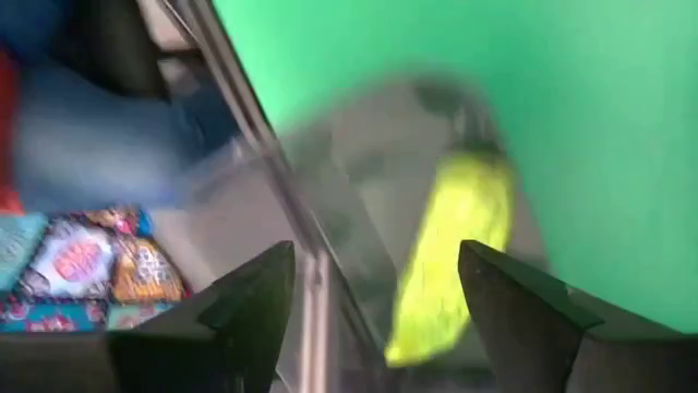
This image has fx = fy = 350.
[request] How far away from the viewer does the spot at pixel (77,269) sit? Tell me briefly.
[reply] The spot at pixel (77,269) sits 1238 millimeters from the camera.
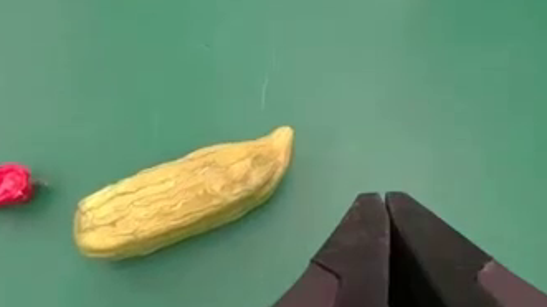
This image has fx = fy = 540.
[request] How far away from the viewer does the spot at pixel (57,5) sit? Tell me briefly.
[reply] The spot at pixel (57,5) sits 388 millimeters from the camera.
